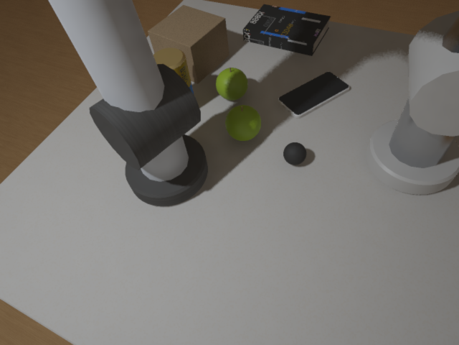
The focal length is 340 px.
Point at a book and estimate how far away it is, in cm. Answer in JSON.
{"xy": [287, 29], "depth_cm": 79.9}
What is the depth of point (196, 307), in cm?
47.8
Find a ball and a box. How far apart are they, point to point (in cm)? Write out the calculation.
Ball: pixel (295, 153), depth: about 57.5 cm
Box: pixel (193, 39), depth: about 69.7 cm
Offset in the image plane: about 30.0 cm
Depth offset = 69.7 - 57.5 = 12.2 cm
Distance = sqrt(offset in the image plane^2 + depth offset^2) = sqrt(30.0^2 + 12.2^2) = 32.4 cm
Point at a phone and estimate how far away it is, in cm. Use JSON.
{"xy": [313, 94], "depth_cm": 69.4}
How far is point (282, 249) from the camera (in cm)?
51.6
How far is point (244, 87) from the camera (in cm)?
68.5
